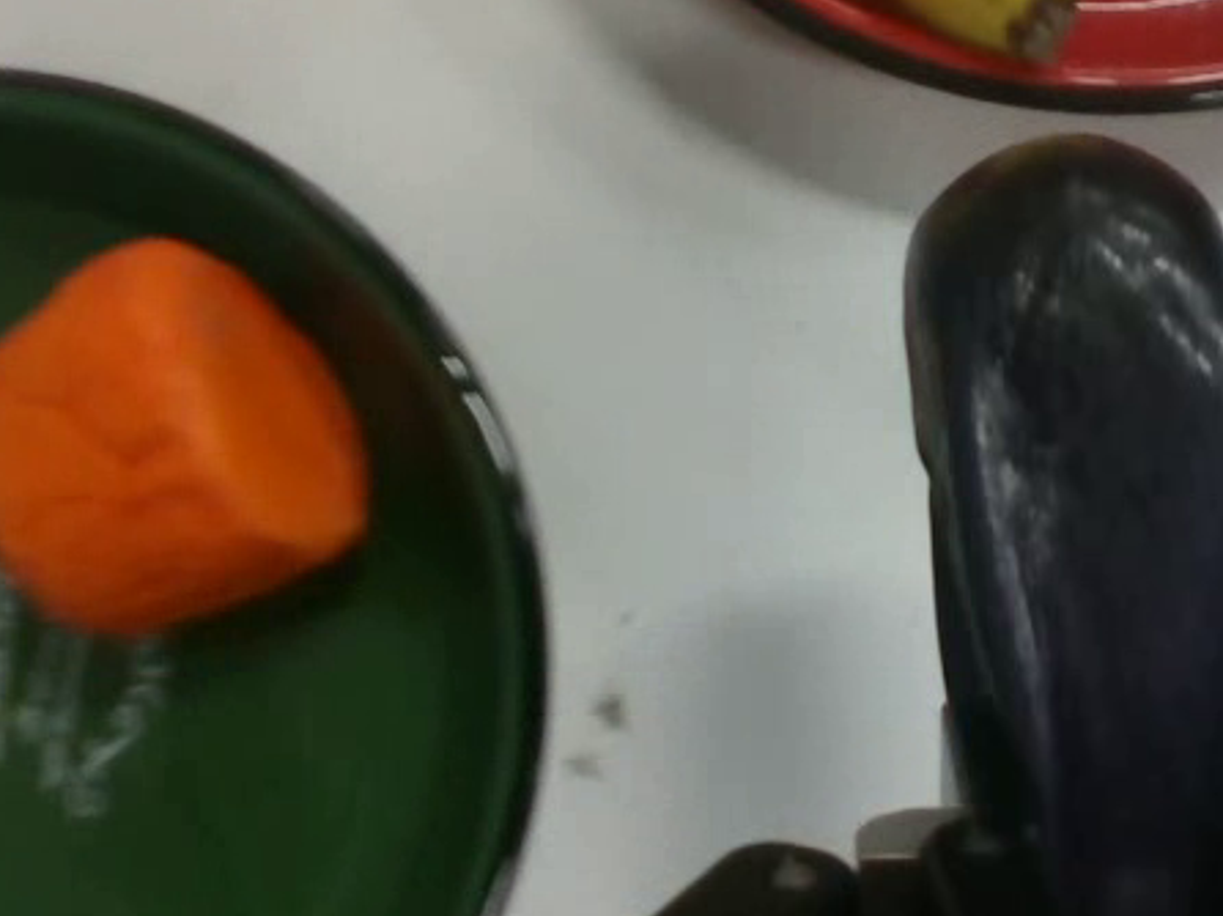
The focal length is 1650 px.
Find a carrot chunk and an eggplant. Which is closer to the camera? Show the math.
Carrot chunk: at (154, 467), depth ≈ 27.2 cm
Eggplant: at (1098, 580), depth ≈ 15.3 cm
Compare the depths: 15.3 < 27.2
Answer: eggplant
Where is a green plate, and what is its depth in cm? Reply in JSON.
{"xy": [377, 802], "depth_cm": 30.9}
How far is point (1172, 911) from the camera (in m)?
0.15
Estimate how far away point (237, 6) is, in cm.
33.6
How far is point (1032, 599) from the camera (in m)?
0.15
